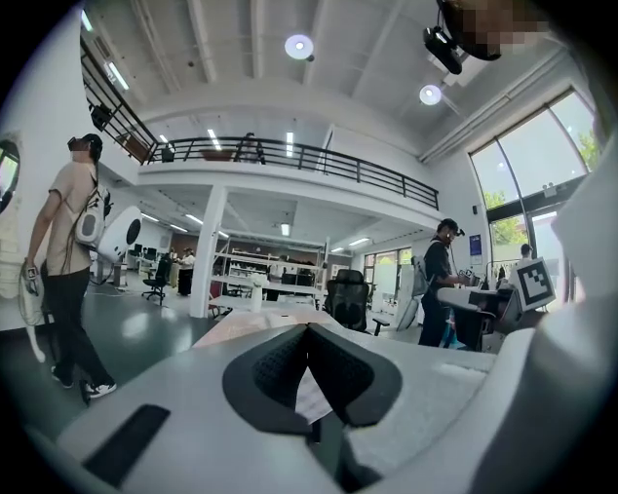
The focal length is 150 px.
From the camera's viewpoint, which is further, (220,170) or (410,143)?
(410,143)

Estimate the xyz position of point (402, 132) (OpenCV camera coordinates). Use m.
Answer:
(2.760, -3.414, 3.305)

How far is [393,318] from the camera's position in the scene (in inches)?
161.08

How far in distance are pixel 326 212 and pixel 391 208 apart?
1484 millimetres

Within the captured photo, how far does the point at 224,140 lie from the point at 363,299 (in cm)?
417.4

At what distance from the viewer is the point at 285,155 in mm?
2942

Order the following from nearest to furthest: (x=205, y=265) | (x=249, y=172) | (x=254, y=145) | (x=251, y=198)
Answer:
(x=205, y=265)
(x=249, y=172)
(x=254, y=145)
(x=251, y=198)

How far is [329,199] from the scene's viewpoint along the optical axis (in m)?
2.53

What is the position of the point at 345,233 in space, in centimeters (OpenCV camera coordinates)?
(120.6, -45.2, 477.7)

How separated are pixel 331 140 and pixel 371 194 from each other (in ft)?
6.33

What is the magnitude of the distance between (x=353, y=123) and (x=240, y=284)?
465.8 centimetres

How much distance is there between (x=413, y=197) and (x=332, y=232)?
2.60 metres

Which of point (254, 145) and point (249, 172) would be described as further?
point (254, 145)

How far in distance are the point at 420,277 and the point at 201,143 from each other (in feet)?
16.02

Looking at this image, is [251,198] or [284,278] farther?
[251,198]

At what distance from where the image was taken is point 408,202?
2.76 meters

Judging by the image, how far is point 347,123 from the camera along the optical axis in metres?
3.18

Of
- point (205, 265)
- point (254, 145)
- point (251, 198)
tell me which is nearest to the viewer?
point (205, 265)

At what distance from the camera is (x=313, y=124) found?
401.1 cm

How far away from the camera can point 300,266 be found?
7.861ft

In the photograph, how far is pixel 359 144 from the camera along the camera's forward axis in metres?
3.29

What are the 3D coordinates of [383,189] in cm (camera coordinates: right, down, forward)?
(166.5, -128.9, 298.3)

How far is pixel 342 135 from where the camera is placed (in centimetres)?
327.4
